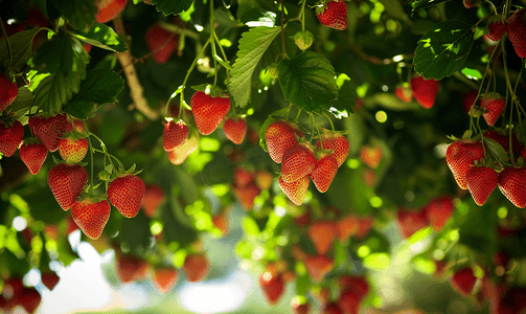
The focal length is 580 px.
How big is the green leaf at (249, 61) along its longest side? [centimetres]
6.5

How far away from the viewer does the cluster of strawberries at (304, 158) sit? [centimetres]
45.5

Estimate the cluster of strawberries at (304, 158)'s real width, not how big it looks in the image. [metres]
0.064

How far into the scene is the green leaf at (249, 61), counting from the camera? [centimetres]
46.4

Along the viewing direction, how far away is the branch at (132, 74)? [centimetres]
63.3

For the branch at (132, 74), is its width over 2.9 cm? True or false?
False.

